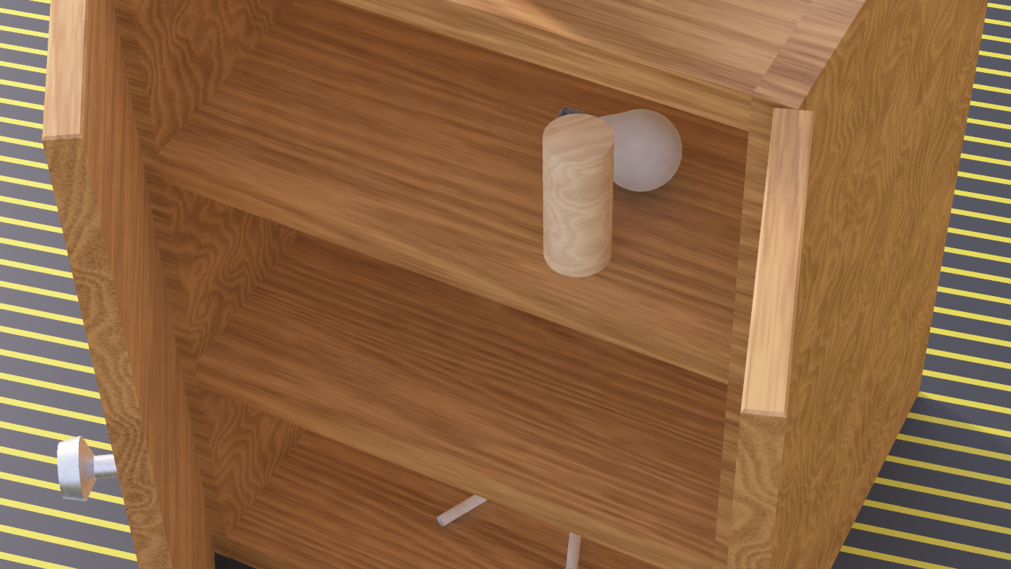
- distance camera to the point at (206, 389): 107.6 cm
- lens-to-point at (533, 528) distance: 116.4 cm
- the cylinder near (578, 194) camera range: 87.7 cm
- farther-by the point at (506, 347) vs the bulb near (641, 148): 14.8 cm
- the point at (115, 357) z distance from camera: 85.5 cm
- the point at (259, 523) z-depth: 116.9 cm
- farther of the point at (458, 58) and the point at (539, 526): The point at (539, 526)
